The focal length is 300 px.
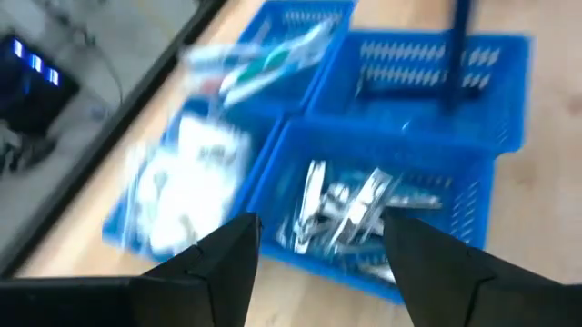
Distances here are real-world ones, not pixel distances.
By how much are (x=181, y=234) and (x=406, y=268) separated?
0.176 meters

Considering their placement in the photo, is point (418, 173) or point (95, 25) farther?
point (95, 25)

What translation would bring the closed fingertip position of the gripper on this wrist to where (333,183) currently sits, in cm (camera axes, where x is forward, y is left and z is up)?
(15.2, -2.5, 0.4)

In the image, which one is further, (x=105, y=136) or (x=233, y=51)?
(x=105, y=136)

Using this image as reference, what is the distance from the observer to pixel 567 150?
0.759ft

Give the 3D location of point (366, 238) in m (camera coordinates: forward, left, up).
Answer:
(0.225, -0.056, -0.055)

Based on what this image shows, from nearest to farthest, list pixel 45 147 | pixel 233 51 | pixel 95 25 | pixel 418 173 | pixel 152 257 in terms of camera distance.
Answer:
pixel 152 257 < pixel 418 173 < pixel 233 51 < pixel 45 147 < pixel 95 25

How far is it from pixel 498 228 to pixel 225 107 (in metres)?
0.243

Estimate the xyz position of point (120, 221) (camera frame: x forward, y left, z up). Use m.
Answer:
(0.239, 0.141, -0.045)

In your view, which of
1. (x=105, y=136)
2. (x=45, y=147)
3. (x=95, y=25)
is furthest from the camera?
(x=95, y=25)

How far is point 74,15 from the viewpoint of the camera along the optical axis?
2.631m

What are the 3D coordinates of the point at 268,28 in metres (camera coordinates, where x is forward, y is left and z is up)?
(0.353, 0.030, 0.166)

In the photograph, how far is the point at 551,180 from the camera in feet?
0.734

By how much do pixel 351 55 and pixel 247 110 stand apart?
0.384 feet

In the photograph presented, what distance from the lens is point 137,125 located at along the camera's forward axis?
1.265 feet

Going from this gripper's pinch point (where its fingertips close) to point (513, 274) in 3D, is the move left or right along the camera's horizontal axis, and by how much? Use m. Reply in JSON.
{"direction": "right", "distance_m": 0.035}

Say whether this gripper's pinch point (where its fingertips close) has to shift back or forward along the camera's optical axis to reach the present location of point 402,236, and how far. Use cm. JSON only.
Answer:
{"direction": "back", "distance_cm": 2.0}

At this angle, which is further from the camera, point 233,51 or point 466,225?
point 233,51

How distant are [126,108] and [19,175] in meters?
2.044

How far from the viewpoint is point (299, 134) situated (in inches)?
9.93

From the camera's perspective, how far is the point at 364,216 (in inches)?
8.85

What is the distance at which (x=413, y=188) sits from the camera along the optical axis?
0.236 meters

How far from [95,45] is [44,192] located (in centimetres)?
133.6

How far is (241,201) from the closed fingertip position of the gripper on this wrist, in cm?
12.2

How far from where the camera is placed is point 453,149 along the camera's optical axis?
20.1cm

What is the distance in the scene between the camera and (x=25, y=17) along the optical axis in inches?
94.11
